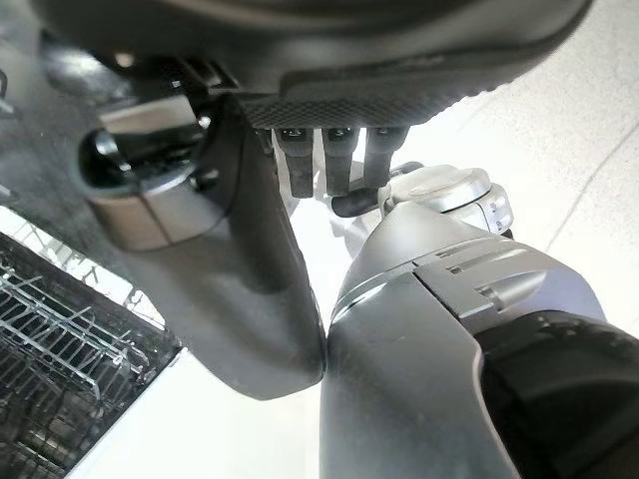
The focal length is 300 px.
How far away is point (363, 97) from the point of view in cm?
6.6

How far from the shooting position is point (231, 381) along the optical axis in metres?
0.08

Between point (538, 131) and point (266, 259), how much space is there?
0.77 meters

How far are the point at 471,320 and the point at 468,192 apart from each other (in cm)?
19.3

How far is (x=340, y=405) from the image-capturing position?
0.280ft

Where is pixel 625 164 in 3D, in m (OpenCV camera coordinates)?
(0.630, -0.175, 0.614)

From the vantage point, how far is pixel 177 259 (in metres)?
0.05

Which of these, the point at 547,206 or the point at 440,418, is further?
the point at 547,206

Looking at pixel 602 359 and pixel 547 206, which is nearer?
pixel 602 359

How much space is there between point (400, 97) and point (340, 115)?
0.055 ft

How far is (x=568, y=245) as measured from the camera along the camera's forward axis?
670 millimetres

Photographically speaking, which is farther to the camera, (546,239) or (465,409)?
(546,239)

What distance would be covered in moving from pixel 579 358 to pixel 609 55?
825 mm

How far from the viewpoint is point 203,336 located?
66 millimetres

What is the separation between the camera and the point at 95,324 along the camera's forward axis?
1.671 ft

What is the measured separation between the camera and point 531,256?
0.341ft

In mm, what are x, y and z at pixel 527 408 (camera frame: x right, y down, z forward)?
(43, 33, 62)

